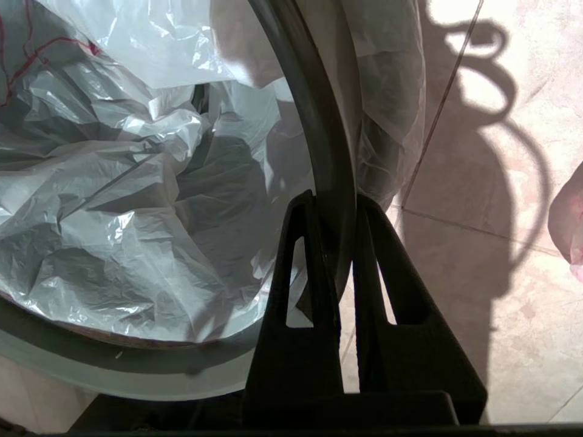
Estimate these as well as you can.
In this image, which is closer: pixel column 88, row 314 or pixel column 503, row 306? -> pixel column 88, row 314
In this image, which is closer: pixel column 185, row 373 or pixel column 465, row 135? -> pixel column 185, row 373
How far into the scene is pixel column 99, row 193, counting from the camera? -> 18.8 centimetres
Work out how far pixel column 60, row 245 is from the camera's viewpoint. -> 19.0 centimetres
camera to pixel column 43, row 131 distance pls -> 21.3 centimetres
